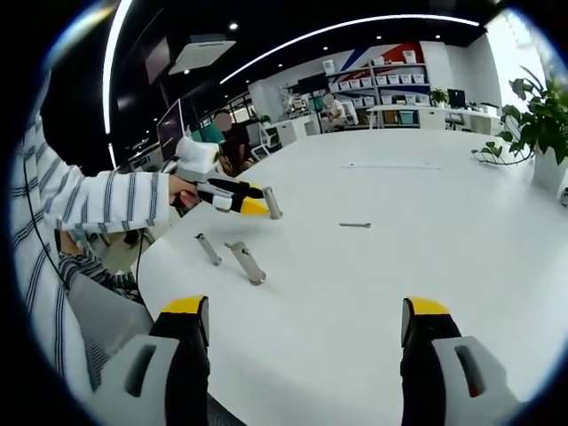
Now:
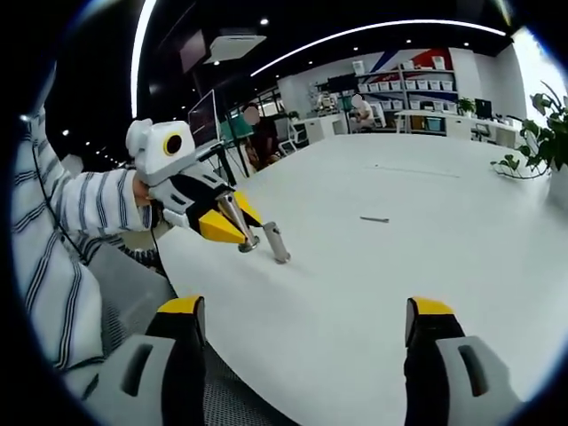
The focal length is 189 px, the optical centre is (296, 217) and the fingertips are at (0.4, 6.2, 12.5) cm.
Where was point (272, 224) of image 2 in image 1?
[241, 244]
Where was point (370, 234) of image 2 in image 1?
[351, 241]
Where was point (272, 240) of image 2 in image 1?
[243, 262]
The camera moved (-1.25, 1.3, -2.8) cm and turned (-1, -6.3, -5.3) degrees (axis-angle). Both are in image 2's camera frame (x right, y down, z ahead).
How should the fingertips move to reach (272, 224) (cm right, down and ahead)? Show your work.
Match in image 1: (241, 244)
Lens distortion: too large to triangulate
Depth ≈ 25.8 cm
Right of the camera = (x - centre x) × depth / focal length = (272 - 296) × 25.8 / 189 = -3.3 cm
Down from the camera = (y - centre y) × depth / focal length = (224 - 217) × 25.8 / 189 = 1.0 cm
From the fingertips = (right, down, depth) - fingertips = (-3.3, 1.0, 25.8) - (0.4, 6.2, 12.5) = (-3.7, -5.2, 13.3) cm
Would closing now pinch that exact spot? no
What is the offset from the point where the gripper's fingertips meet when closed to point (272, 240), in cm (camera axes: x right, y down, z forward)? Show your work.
Match in image 1: (243, 262)
Lens distortion: small
With the camera's turn undone = (243, 262) rotated by (1, 6.3, 5.3) degrees = (261, 253)
Parallax in y = 253 - 240 = 13 px
Pixels from centre = 253 - 217 = 36 px
Depth = (focal length × move down - pixels from centre × move ahead) / parallax = (189 × 1.3 - 36 × (-2.8)) / 13 = (245.7 - (-100.8)) / 13 = 346.5 / 13 = 26.7 cm
Right of the camera ≈ -3.3 cm
Down from the camera ≈ 3.4 cm
From the fingertips = (right, down, depth) - fingertips = (-3.3, 3.4, 26.7) - (0.4, 6.2, 12.5) = (-3.7, -2.8, 14.2) cm
Would closing now pinch that exact spot? no
